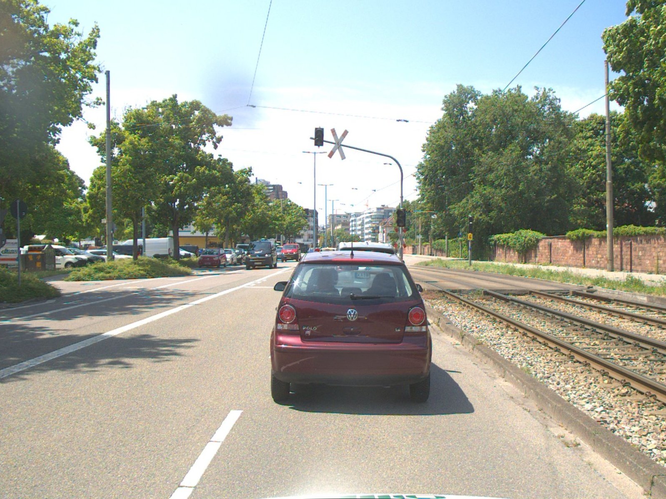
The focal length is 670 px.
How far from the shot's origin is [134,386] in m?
7.41

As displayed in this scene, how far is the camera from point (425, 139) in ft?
248

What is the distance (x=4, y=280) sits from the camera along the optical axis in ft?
74.0

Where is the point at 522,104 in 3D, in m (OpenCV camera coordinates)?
(20.95, -15.32, 73.51)

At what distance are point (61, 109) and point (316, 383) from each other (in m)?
17.9

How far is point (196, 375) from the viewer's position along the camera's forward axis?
26.6 ft

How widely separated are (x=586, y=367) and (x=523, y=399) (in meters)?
2.08

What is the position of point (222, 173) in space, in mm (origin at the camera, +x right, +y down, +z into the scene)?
(-8032, -5236, 48932)

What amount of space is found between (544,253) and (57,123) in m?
37.6

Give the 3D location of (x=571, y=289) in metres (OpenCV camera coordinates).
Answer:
(8.27, 1.32, 23.01)

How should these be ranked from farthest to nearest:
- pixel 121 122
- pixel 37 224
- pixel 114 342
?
pixel 37 224, pixel 121 122, pixel 114 342

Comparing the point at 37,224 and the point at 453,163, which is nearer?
the point at 453,163

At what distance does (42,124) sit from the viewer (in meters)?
20.4

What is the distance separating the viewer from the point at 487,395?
23.7 ft

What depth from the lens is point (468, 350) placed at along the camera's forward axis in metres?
10.4

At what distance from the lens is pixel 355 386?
613 cm

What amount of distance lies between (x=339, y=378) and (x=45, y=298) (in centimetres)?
1841

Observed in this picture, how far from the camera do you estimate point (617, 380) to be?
7.94 metres

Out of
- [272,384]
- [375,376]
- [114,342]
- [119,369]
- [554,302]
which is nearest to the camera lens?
[375,376]

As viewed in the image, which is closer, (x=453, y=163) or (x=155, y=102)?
(x=155, y=102)

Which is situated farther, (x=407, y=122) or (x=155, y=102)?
(x=155, y=102)

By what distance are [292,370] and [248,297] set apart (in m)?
14.0

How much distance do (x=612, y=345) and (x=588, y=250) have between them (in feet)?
104
